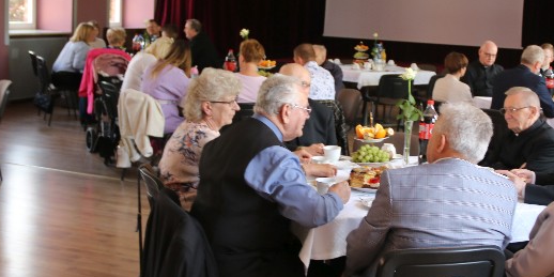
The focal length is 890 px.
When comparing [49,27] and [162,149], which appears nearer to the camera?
[162,149]

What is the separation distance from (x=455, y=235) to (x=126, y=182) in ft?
15.6

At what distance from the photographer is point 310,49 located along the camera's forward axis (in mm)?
7451

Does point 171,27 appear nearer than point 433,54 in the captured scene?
Yes

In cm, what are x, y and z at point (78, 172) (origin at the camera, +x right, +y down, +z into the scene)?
(-167, 29, 760)

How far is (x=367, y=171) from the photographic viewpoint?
152 inches

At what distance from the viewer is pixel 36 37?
38.8 ft

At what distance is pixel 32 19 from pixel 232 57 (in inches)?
155

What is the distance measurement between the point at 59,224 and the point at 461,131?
3630 mm

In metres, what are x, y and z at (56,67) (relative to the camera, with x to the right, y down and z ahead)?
(-2.54, -0.81, 10.41)

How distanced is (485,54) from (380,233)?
21.2 ft

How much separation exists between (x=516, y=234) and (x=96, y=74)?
5.83 metres

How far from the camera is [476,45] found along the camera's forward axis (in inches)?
540

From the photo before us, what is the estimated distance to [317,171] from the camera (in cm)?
396

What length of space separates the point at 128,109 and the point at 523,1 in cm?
834

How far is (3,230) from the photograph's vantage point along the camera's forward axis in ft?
18.9

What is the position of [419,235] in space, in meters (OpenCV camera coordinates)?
(0.47, 0.32, 2.92)

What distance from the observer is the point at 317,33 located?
15.4m

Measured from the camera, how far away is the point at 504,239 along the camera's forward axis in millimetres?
3064

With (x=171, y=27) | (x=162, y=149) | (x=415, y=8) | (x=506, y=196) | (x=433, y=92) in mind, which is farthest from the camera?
(x=415, y=8)

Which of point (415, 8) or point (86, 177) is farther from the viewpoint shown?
point (415, 8)

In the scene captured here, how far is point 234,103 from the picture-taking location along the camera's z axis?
14.1 feet

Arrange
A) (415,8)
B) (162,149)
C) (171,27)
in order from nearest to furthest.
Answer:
(162,149), (171,27), (415,8)
